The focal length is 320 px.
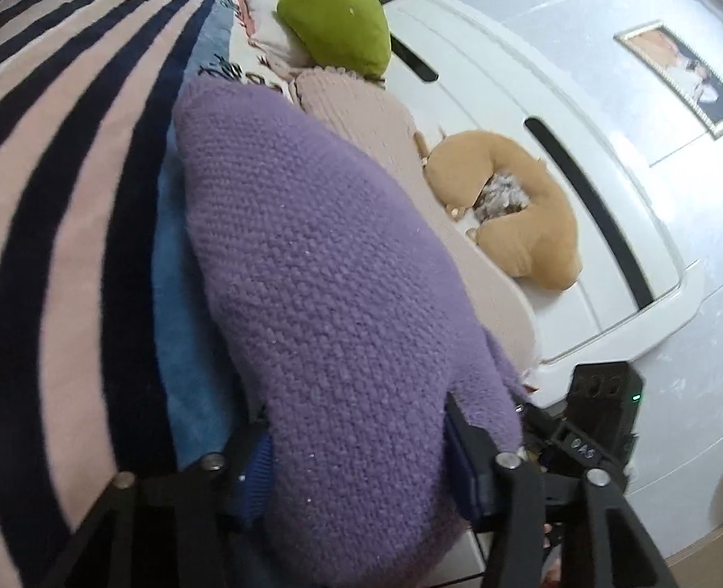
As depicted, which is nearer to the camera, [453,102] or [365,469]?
[365,469]

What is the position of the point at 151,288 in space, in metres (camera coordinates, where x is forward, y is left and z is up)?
(0.141, 0.109, 0.004)

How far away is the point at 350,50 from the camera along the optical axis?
552 millimetres

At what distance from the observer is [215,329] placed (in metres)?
0.157

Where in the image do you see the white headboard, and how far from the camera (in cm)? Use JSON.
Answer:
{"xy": [491, 94], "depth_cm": 71.3}

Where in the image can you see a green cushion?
(341,25)

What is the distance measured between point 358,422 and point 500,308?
0.358m

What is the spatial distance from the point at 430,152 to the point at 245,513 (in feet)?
2.226

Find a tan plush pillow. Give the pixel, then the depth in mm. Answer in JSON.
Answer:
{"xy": [523, 224], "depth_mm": 561}

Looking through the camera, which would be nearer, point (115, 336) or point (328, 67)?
point (115, 336)

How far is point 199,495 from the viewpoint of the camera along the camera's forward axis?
0.059 meters

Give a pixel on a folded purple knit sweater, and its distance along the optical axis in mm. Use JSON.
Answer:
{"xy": [310, 276], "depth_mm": 104}

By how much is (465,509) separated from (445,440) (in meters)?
0.028

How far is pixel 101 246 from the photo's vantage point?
0.126 metres

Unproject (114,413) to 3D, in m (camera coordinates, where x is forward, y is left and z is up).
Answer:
(0.097, 0.104, -0.048)

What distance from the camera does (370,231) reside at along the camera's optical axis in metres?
0.116

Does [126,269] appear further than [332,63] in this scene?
No

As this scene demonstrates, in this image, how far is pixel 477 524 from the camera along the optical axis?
0.062m

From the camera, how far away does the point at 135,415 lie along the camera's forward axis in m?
0.105

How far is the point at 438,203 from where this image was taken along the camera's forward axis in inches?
22.62

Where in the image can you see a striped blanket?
(48, 197)

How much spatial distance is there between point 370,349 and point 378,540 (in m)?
0.064
